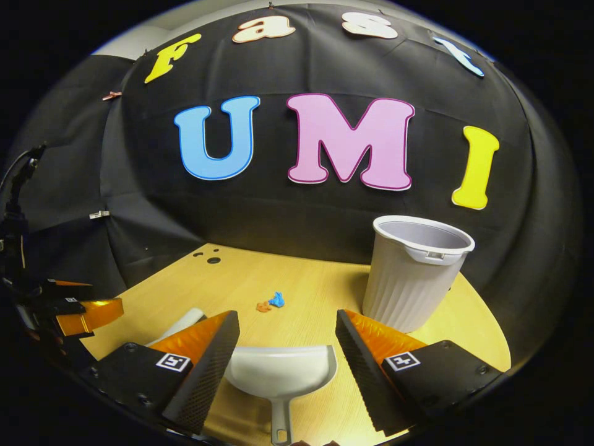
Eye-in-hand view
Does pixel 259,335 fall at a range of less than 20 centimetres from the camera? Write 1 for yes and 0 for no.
0
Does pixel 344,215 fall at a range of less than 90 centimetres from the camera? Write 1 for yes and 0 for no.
1
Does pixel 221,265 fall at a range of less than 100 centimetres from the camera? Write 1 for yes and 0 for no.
1
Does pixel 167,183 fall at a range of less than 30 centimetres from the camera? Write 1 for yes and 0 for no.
0
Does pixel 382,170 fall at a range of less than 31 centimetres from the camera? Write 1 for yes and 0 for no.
0
